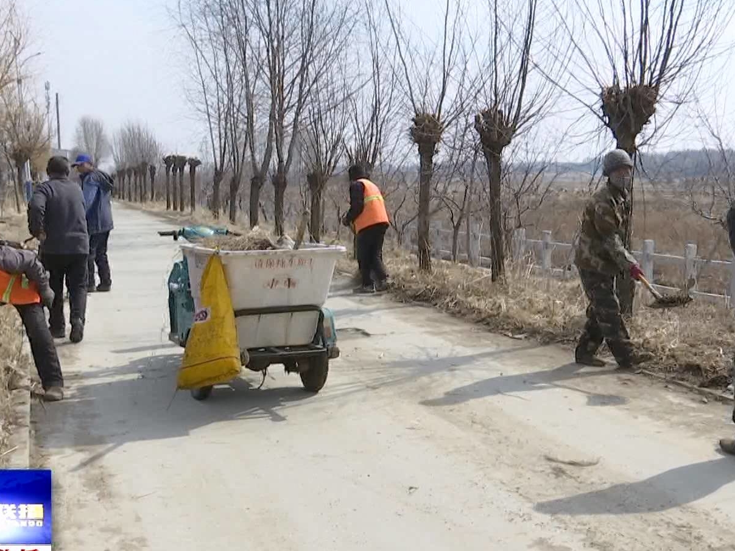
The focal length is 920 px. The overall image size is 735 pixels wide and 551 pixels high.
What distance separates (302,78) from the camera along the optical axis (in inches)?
812

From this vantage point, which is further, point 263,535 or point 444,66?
point 444,66

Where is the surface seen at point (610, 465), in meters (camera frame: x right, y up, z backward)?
(1.46, -1.14, -5.46)

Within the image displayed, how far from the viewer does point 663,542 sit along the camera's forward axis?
433 centimetres

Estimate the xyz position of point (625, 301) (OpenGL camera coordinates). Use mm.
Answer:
(2577, -255, -9128)

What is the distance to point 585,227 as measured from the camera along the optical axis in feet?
25.3

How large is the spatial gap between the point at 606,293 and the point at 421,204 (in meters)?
6.76

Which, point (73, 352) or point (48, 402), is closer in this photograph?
point (48, 402)

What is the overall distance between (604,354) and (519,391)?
162 centimetres

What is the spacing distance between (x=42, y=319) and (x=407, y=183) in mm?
12663

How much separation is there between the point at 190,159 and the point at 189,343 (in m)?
33.1

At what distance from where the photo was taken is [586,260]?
25.2ft

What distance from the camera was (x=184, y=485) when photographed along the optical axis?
5161 mm

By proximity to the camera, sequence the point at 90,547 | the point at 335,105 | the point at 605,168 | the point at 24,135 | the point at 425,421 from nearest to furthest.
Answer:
the point at 90,547 → the point at 425,421 → the point at 605,168 → the point at 335,105 → the point at 24,135

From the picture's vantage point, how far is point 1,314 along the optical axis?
970 centimetres

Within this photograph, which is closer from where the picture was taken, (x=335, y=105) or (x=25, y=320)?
(x=25, y=320)

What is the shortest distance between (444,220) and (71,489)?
2946cm

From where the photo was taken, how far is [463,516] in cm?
467

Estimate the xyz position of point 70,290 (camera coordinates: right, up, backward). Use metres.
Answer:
(-2.94, -0.15, -9.11)

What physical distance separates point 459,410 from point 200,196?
5032 cm

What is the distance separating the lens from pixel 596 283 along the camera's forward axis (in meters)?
7.71

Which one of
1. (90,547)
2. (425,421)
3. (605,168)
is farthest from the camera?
(605,168)

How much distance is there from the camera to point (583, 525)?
14.9ft
